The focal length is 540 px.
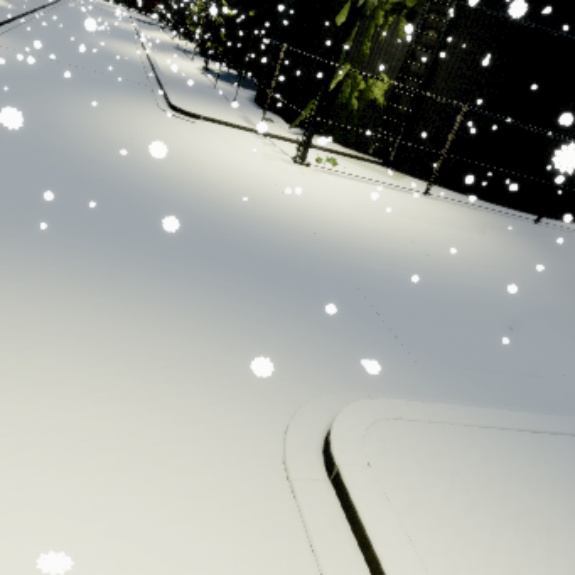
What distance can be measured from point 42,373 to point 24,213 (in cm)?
401

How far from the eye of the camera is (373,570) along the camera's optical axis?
4.26 m

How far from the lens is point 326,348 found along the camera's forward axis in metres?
7.46

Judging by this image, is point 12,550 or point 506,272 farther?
point 506,272

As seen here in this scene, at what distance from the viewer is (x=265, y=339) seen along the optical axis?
7.13 meters

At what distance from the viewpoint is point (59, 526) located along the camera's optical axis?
148 inches

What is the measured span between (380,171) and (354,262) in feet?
35.3

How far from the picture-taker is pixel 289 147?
766 inches

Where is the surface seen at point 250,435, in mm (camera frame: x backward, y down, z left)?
(-5324, 1480, 386)

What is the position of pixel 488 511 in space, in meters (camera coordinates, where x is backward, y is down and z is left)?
(-5.12, 2.08, -1.83)

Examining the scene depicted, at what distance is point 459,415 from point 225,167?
1011 cm

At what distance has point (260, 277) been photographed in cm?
886

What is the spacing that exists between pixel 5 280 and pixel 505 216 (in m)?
18.0

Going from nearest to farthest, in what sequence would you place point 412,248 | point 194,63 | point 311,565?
point 311,565
point 412,248
point 194,63

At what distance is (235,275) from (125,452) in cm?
437

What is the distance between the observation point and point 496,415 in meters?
6.73

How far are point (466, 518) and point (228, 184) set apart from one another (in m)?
9.93

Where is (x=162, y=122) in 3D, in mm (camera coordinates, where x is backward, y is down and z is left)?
(-17310, -5345, 4101)

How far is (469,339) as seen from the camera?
937 centimetres

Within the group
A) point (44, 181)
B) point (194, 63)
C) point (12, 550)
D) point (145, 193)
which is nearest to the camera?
point (12, 550)

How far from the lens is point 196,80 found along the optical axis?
29.4m

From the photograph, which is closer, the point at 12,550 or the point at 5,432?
the point at 12,550

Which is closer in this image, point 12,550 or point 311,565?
point 12,550
